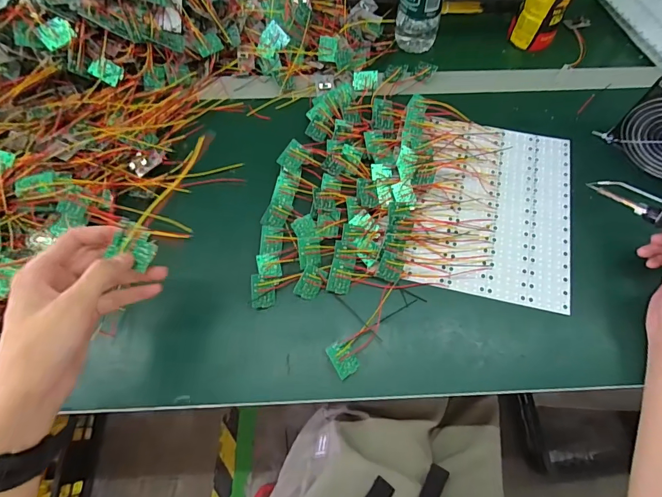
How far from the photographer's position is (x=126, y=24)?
1.643 feet

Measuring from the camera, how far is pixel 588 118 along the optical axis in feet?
1.69

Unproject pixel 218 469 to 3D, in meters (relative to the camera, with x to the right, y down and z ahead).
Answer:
(-0.276, 0.547, 1.075)

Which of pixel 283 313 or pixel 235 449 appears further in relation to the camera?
pixel 235 449

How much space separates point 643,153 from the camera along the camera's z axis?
18.29 inches

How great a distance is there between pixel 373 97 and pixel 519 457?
0.98 meters

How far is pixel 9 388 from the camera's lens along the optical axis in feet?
0.97

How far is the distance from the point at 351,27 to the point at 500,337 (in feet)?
1.52

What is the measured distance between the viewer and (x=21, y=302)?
0.31 m

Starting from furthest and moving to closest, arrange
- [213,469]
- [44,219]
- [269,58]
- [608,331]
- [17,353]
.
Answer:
[213,469] → [269,58] → [44,219] → [608,331] → [17,353]

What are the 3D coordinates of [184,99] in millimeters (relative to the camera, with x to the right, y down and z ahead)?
(-200, -207, 550)

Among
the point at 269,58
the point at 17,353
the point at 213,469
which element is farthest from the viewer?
the point at 213,469

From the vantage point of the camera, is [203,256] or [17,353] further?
[203,256]

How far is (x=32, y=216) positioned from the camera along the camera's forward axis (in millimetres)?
458

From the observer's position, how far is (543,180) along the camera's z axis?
0.49 m

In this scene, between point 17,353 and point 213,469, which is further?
point 213,469

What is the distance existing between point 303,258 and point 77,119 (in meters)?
0.34

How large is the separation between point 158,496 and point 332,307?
35.94 inches

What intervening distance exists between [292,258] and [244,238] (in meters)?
0.09

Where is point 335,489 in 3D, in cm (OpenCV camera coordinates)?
(0.7, 26.1, 46.3)

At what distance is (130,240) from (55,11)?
1.094 ft

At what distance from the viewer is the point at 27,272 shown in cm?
32.1

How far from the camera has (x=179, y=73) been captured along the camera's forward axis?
1.811ft
